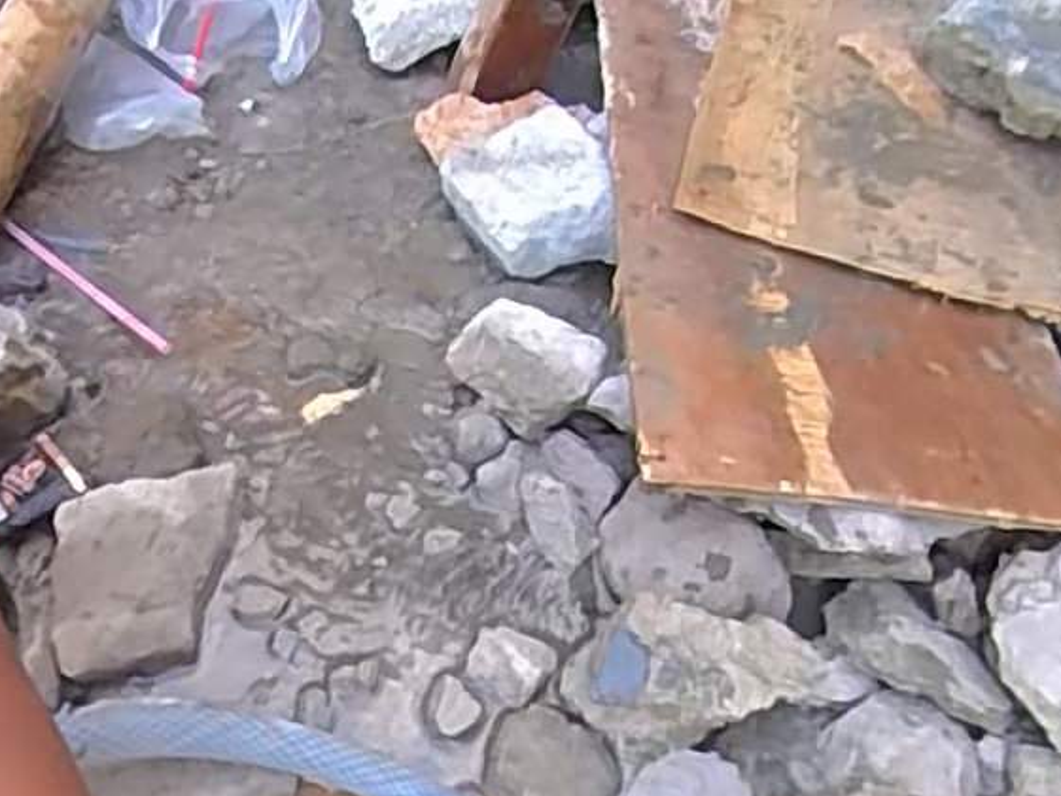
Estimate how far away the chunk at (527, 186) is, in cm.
75.4
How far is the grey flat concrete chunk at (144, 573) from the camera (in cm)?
54.3
